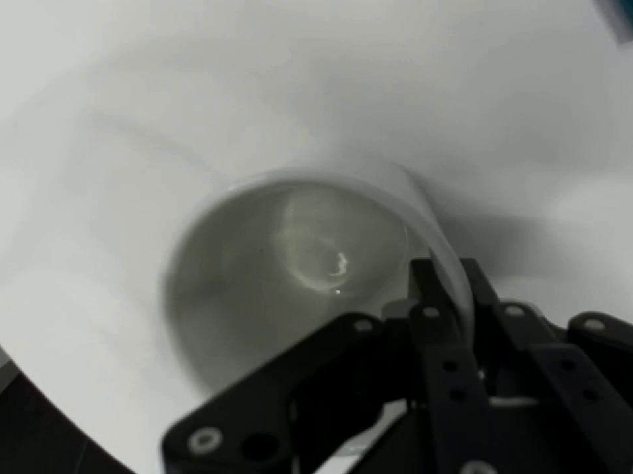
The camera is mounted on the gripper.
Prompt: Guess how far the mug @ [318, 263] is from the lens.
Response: 216 mm

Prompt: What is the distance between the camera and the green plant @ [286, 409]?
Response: not in the image

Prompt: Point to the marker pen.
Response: not visible

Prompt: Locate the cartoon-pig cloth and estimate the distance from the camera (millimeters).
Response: not visible

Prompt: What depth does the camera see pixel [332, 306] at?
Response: 218 mm

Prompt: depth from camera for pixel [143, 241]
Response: 245 mm

